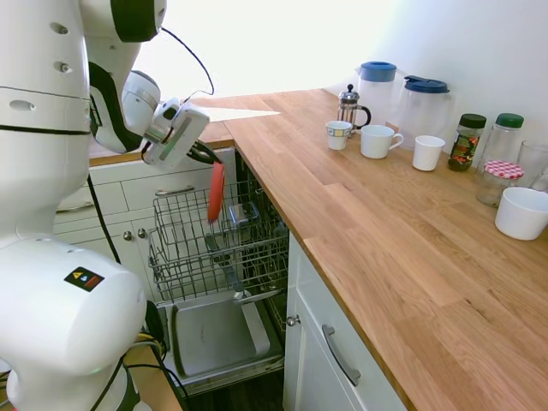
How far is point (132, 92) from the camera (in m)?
0.682
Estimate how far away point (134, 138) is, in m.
0.686
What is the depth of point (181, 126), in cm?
84.1
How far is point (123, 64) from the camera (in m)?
0.531
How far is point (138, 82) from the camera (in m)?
0.690
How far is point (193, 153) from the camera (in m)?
0.900
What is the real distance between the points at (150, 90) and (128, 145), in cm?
13.0
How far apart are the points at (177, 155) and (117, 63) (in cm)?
37.5
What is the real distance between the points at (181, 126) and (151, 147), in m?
0.101
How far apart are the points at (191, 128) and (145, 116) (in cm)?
15.7
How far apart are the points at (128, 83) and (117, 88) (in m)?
0.144
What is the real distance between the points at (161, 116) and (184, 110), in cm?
5.6
